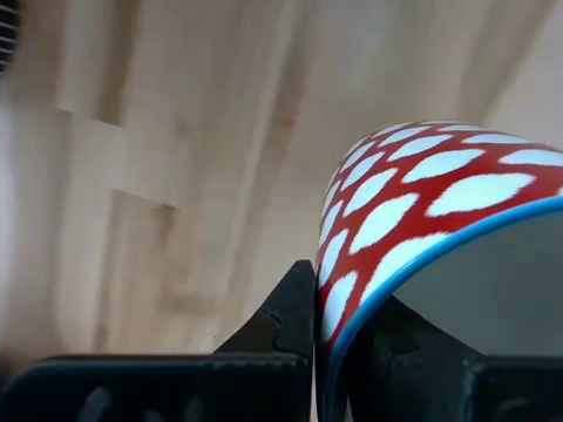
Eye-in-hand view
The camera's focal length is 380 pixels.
Q1. distance the surface at column 196, row 27 and the surface at column 77, row 126
A1. 9.8 cm

Q2. From this vantage point, how far off is the surface at column 196, row 27?
A2. 21.7 cm

Q3. Distance of the surface at column 148, row 171 from the lens?
A3. 24.2 cm

Q4. Give the depth of the surface at column 94, row 183 relative to the camera.
A4. 25.0 cm

Q5. What's the spatial distance between the surface at column 148, row 171 and the surface at column 351, row 88?
A5. 13.4 cm

Q6. What's the depth of the surface at column 92, row 270 in this frame?
A6. 26.6 cm

Q7. Along the viewing direction, how far away is the surface at column 521, row 264?
A7. 11.4 cm

Q8. please estimate depth for the surface at column 351, row 88
A8. 21.2 cm

